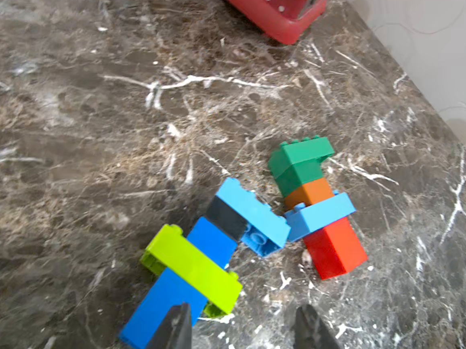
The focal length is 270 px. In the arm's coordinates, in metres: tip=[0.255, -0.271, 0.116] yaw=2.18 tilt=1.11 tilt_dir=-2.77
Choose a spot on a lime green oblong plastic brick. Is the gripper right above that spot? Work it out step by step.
Lime green oblong plastic brick: at (173, 252)
Where the gripper would land: (169, 337)
Error right in the picture ~ -0.012 m
Error up in the picture ~ 0.041 m
Picture right, in the arm's axes = (cos(yaw), sin(yaw)) = (cos(2.18), sin(2.18)) = (-0.572, 0.820)
Picture up, in the arm's axes = (-sin(yaw), cos(yaw)) = (-0.820, -0.572)
Move = error right * picture right + error up * picture up = -0.012 * (-0.572, 0.820) + 0.041 * (-0.820, -0.572) = (-0.027, -0.033) m
New position = tip + move = (0.255, -0.271) + (-0.027, -0.033) = (0.228, -0.304) m
Distance to move = sqrt((-0.027)**2 + (-0.033)**2) = 0.043 m
Lined up (within 0.02 m)? 0.043 >= 0.02, so no
